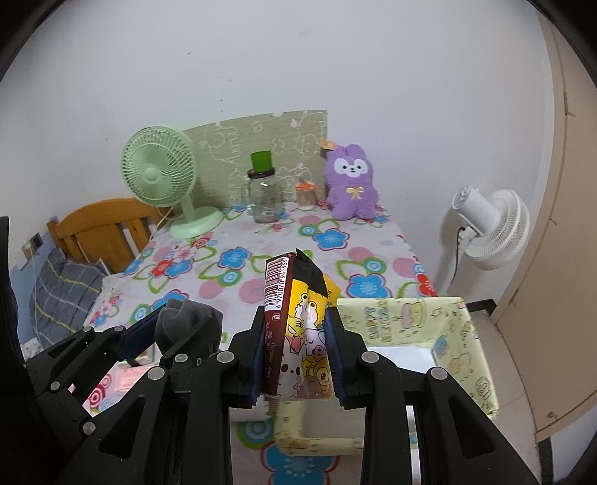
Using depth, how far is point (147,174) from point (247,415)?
20.5 inches
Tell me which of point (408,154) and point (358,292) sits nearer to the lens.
Point (358,292)
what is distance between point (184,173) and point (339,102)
18.1 inches
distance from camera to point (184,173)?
18.4 inches
